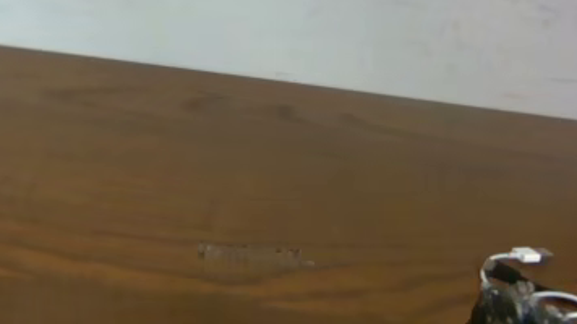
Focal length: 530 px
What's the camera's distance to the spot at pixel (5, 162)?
The photo places the spot at pixel (5, 162) at a depth of 380mm.
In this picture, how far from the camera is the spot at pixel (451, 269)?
The spot at pixel (451, 269) is at a depth of 399mm.
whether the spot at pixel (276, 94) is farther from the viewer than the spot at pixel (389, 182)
yes
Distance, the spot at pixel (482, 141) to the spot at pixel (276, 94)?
The actual distance between the spot at pixel (482, 141) and the spot at pixel (276, 94) is close to 222mm.
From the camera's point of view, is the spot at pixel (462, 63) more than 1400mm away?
no
